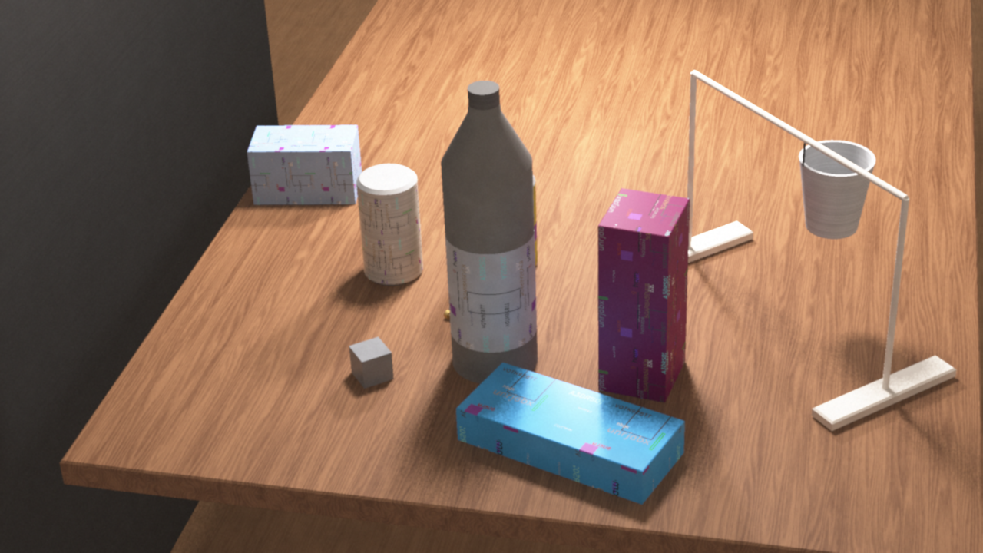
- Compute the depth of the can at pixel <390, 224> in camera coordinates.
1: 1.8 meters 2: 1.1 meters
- 1
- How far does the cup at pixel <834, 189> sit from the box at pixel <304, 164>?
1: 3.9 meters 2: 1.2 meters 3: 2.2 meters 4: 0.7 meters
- 4
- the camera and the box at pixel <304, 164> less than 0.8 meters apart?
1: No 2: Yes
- 1
